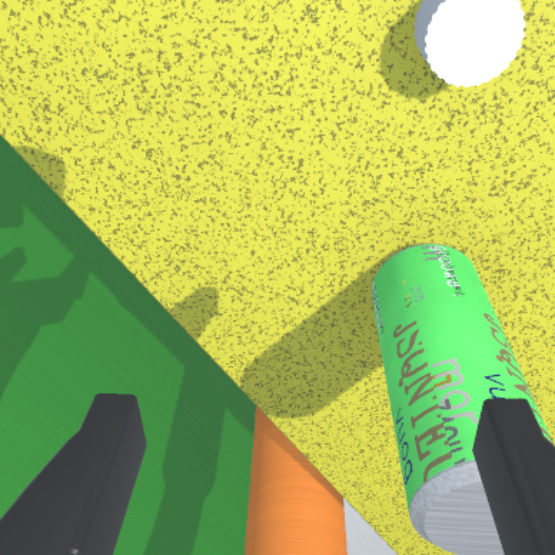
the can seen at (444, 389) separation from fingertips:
0.09 m
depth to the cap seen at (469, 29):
0.20 m
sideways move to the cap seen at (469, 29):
right by 0.05 m
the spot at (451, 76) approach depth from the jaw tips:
0.13 m
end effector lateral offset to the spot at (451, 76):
right by 0.05 m
